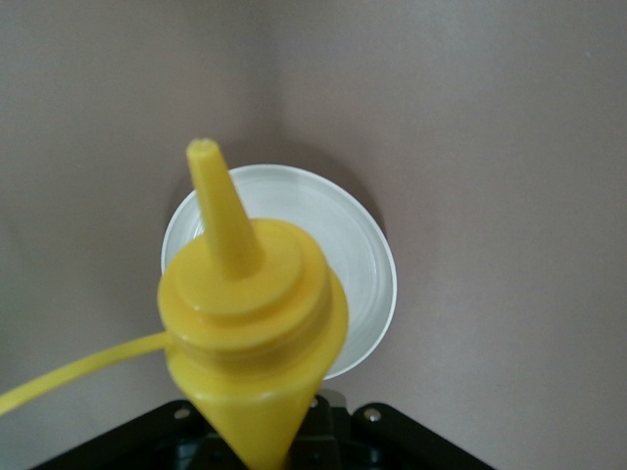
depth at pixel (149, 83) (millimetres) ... 299
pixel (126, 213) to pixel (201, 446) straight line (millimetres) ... 297
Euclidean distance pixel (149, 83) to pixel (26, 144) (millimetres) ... 136
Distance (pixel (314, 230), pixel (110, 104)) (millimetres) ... 199
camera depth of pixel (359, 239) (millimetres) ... 299
